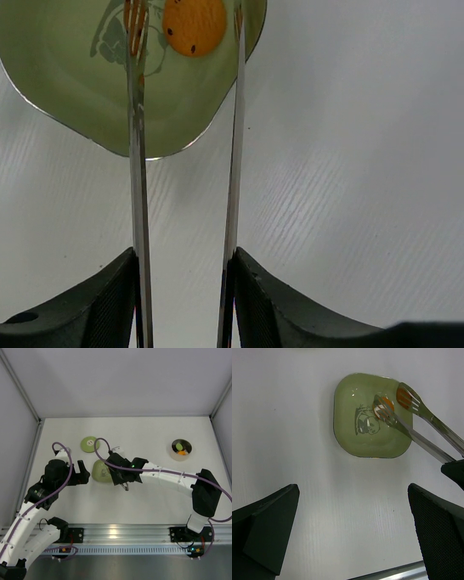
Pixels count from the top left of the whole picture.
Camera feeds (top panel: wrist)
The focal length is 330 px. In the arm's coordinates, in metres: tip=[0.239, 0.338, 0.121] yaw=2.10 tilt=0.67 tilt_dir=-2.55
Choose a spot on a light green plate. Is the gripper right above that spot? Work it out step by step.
Light green plate: at (65, 76)
Going straight down, the gripper lands at: (192, 204)
Gap right in the picture ~ -0.087 m
Gap up in the picture ~ 0.090 m
Picture right, in the arm's axes = (cos(yaw), sin(yaw)) = (cos(2.10), sin(2.10)) = (-0.505, 0.863)
Picture up, in the arm's axes = (-sin(yaw), cos(yaw)) = (-0.863, -0.505)
Move = gap right * picture right + gap up * picture up = -0.087 * (-0.505, 0.863) + 0.090 * (-0.863, -0.505) = (-0.034, -0.121) m
Goal = tip + move = (0.239, 0.338) + (-0.034, -0.121) = (0.205, 0.217) m
Distance to move = sqrt((-0.034)**2 + (-0.121)**2) = 0.126 m
Lined up (within 0.02 m)? 0.126 >= 0.02, so no
